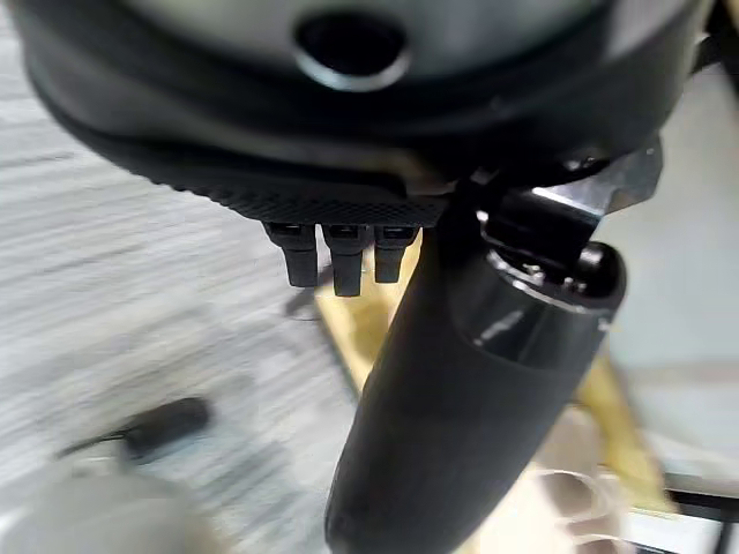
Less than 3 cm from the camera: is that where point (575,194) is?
no
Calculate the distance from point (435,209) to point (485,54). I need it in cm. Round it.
3 cm
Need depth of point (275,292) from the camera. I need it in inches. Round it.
24 in
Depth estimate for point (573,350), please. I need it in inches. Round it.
2 in
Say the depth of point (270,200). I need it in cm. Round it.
7 cm
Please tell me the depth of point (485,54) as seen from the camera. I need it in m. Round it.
0.04 m
